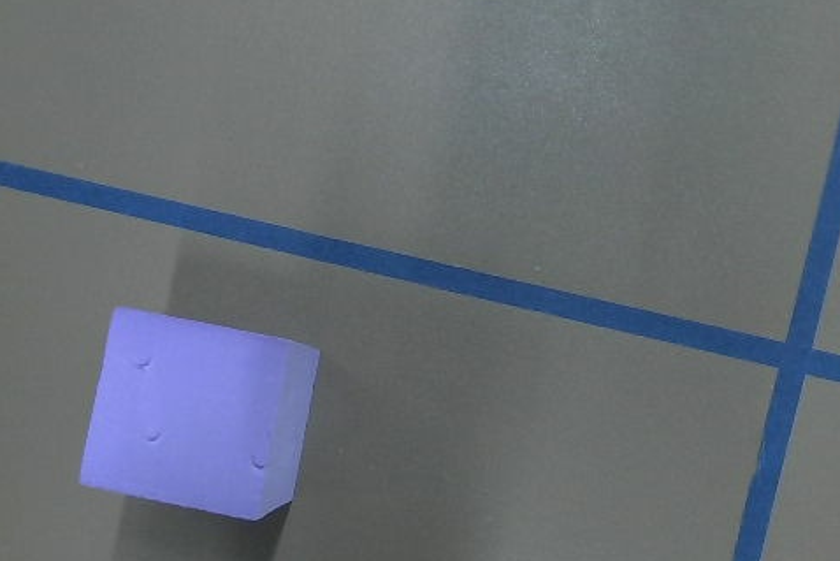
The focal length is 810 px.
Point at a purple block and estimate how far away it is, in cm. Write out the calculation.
Location: (201, 407)
Edge pixels: (182, 506), (218, 325)
Size in the image = √((218 - 182)² + (506 - 325)²) = 185 px
True size ≈ 6.0 cm
Depth = focal length × true size / size in the image = 810 × 6.0 / 185 = 26.3 cm
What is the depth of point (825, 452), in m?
0.307
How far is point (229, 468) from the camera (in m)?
0.263
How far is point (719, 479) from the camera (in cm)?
31.0
